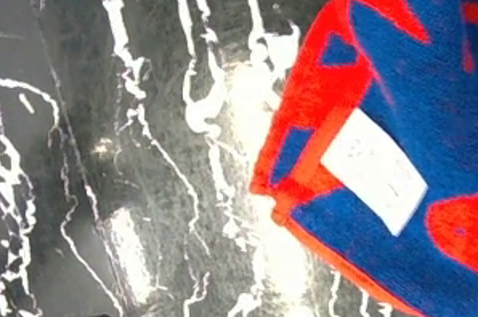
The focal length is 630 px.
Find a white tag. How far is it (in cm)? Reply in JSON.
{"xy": [364, 157], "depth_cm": 27.1}
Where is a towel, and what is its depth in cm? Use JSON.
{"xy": [432, 176], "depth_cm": 25.5}
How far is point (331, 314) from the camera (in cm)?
32.0
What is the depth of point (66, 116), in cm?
32.0
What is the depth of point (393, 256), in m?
0.280
